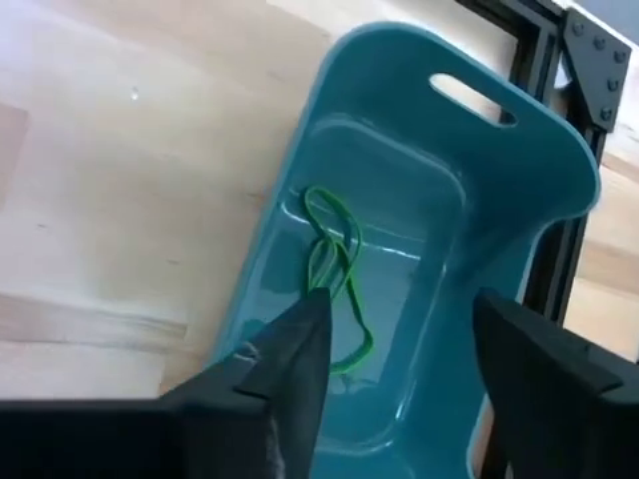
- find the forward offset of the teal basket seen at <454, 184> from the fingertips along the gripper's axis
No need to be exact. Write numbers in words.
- Six inches.
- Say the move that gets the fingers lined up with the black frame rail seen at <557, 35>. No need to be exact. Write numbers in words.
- Right: four inches, up: three inches.
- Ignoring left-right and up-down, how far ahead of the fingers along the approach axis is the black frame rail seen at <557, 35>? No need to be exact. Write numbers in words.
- Eight inches.
